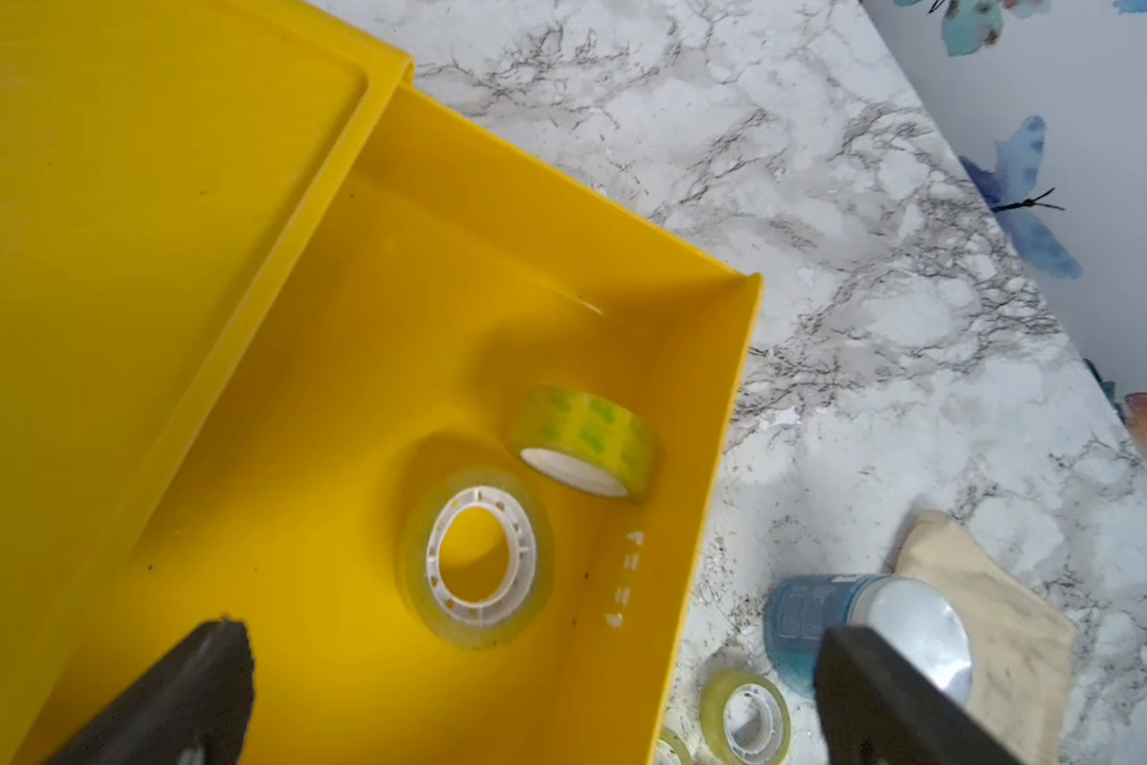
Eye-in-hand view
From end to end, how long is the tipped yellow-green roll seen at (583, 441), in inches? 1.7 inches
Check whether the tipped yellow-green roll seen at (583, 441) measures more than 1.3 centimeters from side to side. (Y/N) Y
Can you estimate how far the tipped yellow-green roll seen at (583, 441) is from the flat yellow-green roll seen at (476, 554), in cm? 4.9 centimeters
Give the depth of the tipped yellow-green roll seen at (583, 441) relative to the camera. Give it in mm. 186 millimeters
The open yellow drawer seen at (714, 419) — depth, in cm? 18.2 centimeters
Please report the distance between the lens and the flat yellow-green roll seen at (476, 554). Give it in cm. 19.8 centimeters
